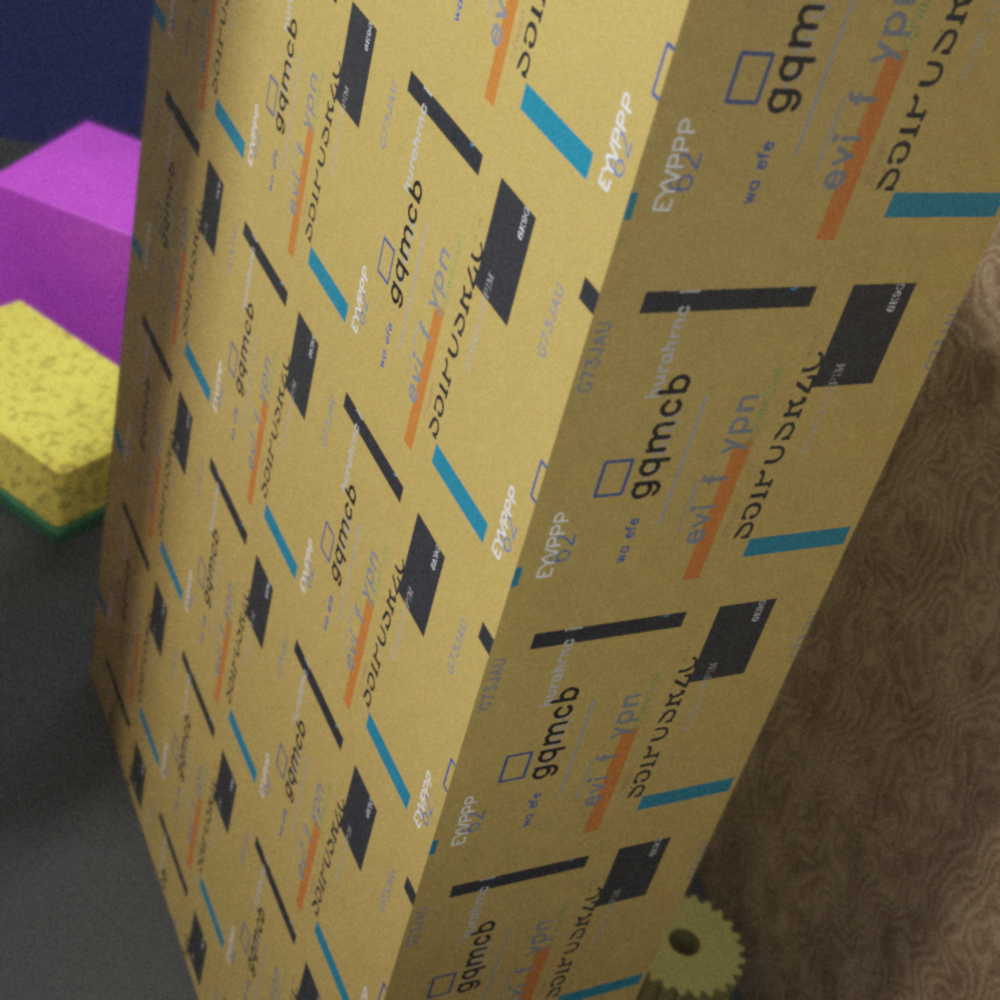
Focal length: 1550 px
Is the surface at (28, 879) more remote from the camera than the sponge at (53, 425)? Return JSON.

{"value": false}

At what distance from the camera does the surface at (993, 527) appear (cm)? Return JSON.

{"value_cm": 32.6}

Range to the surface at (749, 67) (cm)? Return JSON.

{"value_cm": 17.5}

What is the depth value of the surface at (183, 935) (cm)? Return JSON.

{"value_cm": 39.2}

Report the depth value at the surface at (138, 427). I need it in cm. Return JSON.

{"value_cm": 38.7}

